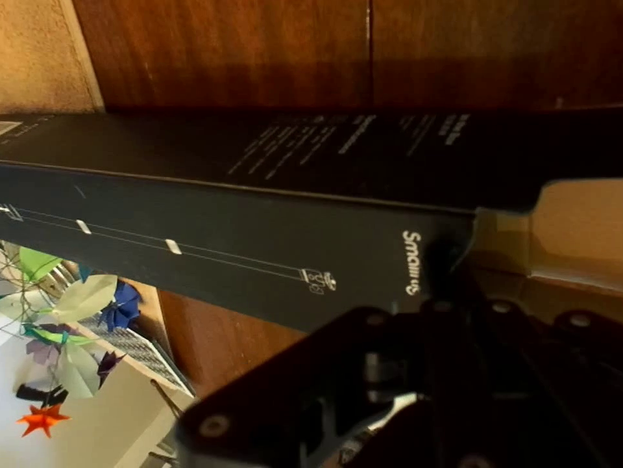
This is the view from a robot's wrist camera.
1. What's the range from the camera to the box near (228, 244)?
0.202 m
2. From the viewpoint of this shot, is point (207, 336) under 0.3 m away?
no
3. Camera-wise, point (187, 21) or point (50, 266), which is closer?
point (187, 21)
